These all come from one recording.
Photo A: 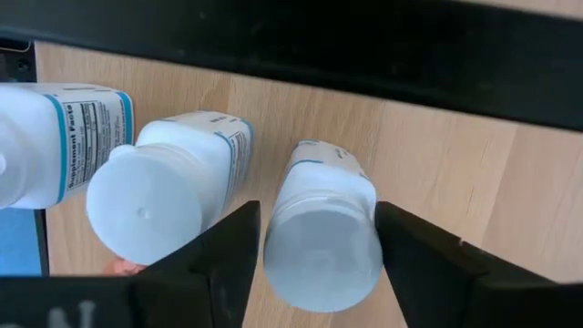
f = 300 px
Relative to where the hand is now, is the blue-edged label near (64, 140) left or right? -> left
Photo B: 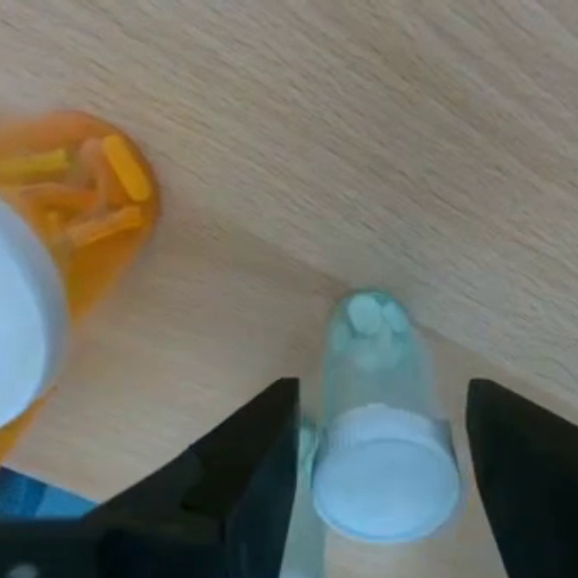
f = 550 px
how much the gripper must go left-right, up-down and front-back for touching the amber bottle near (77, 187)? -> left: 0.070m, up: 0.037m, forward: 0.030m
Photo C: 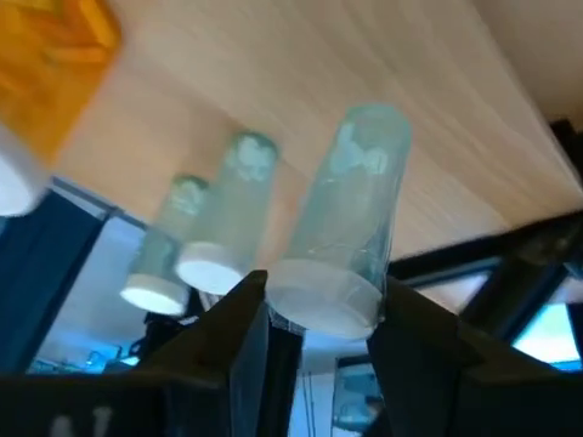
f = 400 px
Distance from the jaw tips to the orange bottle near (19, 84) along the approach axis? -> about 0.014m
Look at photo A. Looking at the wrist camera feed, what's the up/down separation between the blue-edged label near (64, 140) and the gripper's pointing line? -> up: 0.021m
